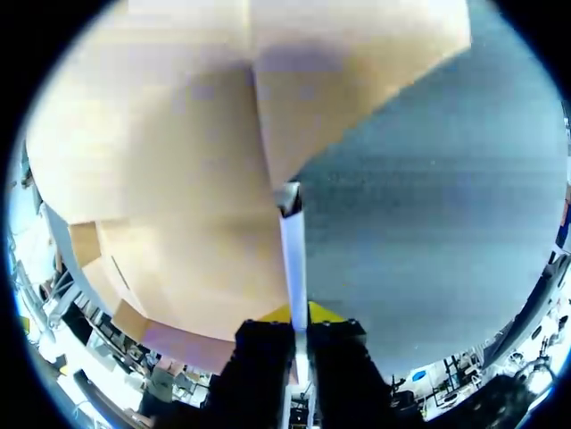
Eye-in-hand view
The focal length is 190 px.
### farther from camera: the surface at (327,224) or the surface at (292,110)?
surface at (327,224)

### So how far away from us is the surface at (226,217) in this picture, in m?
0.097

### Report the depth value at the surface at (377,174). Give it in m.
0.077

